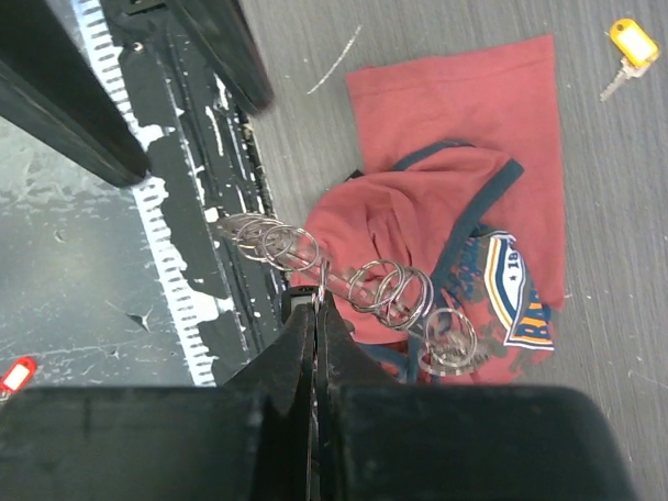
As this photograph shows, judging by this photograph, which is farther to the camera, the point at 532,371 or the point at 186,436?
the point at 532,371

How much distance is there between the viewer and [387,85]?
0.393 m

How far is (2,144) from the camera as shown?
434 millimetres

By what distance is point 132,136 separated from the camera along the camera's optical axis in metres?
0.100

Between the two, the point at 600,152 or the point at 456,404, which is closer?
the point at 456,404

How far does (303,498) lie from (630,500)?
62 millimetres

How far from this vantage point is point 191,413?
0.033 m

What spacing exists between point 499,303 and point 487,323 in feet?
0.069

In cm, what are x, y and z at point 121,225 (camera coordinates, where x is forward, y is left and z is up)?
(44.3, 22.2, 2.6)

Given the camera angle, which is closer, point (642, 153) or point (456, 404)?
point (456, 404)

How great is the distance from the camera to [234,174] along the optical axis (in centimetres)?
43.4

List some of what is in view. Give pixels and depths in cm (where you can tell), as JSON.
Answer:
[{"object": "keyring", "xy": [389, 293]}, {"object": "cloth bag", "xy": [438, 211], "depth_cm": 39.0}]

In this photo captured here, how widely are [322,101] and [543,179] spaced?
22.6 cm

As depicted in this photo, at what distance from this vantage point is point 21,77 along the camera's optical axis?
70 mm

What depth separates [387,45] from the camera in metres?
0.411

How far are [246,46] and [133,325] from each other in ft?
1.458

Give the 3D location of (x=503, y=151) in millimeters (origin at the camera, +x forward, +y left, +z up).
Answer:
(413, -161, 94)

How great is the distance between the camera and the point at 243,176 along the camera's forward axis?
1.425 feet
